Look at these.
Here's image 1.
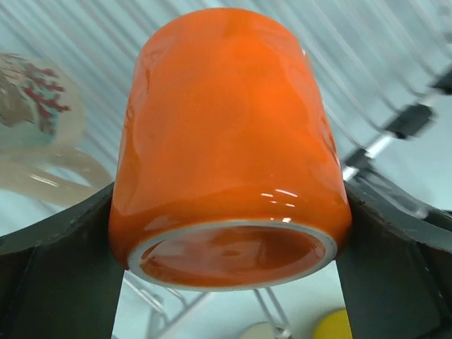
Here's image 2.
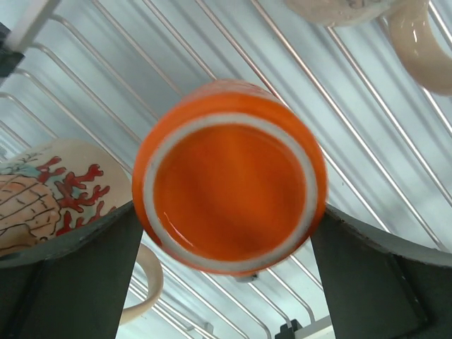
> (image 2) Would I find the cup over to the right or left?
right
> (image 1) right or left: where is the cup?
left
